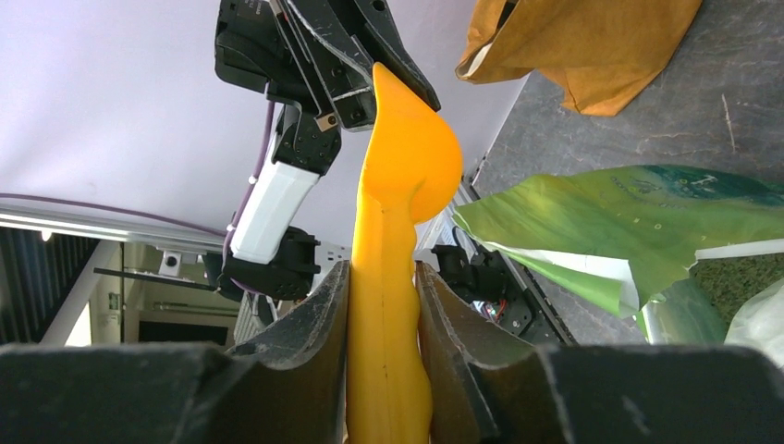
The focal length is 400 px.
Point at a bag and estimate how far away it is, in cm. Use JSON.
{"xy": [600, 43], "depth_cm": 46.0}
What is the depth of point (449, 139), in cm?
17.9
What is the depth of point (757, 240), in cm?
21.3
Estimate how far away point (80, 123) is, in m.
0.696
